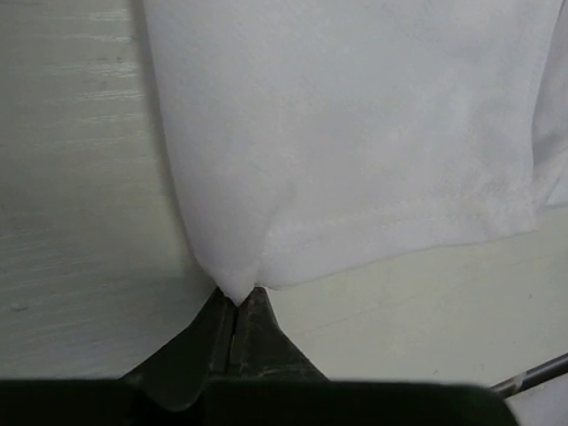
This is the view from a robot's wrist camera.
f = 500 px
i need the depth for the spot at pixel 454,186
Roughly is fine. 17 cm
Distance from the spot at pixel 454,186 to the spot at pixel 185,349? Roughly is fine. 11 cm
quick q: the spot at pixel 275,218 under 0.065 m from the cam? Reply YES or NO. NO
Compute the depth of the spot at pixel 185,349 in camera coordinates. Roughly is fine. 9 cm
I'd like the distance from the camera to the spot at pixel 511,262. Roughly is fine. 22 cm
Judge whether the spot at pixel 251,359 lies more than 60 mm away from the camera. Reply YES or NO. YES
